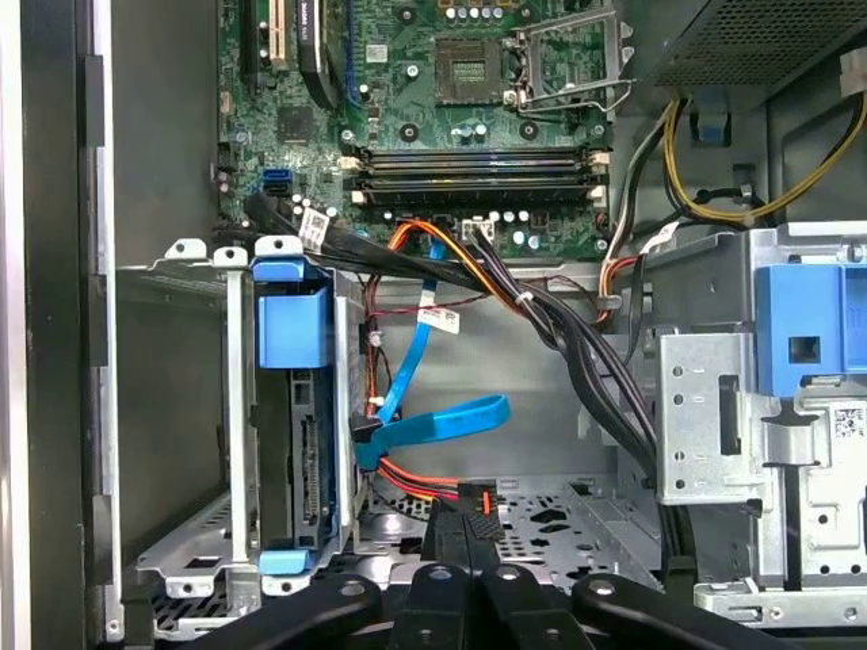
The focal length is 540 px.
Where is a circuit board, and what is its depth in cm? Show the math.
Position in the image: (426, 61)
Opposite edges: (221, 126), (607, 130)
Size in the image = √((607 − 221)² + (130 − 126)²) = 386 px
Actual size ≈ 24.1 cm
Distance = focal length × actual size / size in the image = 540 × 24.1 / 386 = 33.7 cm
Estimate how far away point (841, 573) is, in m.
0.192
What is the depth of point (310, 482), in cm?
20.0
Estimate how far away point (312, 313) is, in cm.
19.5
